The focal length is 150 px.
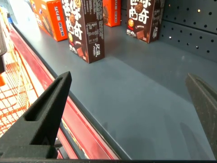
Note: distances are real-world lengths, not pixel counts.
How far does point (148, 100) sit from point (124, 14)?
42.5cm

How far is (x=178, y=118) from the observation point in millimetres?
219

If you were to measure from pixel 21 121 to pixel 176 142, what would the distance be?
0.187 m

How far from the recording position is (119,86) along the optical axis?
0.287m

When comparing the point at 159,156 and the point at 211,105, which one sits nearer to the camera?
the point at 211,105

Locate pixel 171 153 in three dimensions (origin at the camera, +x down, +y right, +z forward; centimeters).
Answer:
(9.1, 7.9, 18.1)

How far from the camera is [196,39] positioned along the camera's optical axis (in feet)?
1.225

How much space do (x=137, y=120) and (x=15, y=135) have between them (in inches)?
7.02

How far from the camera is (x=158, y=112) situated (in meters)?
0.231

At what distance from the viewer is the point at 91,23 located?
32.2 cm

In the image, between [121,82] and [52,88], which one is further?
[121,82]

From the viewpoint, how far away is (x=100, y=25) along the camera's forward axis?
0.340m

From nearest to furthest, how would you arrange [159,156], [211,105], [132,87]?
[211,105], [159,156], [132,87]

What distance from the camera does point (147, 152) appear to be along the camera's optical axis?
0.606ft

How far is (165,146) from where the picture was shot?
7.39 inches

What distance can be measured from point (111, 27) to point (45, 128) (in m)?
0.541

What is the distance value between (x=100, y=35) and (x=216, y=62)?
29.2 centimetres

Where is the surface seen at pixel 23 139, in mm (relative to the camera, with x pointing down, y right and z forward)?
(26, -37, 67)

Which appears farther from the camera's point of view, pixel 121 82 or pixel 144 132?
pixel 121 82

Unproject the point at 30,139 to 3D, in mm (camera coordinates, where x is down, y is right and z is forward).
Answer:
(26, -34, 68)

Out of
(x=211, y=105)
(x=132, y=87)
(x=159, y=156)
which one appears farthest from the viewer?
(x=132, y=87)

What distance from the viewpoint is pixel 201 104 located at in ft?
0.308

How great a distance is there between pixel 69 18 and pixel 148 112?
27.6 cm
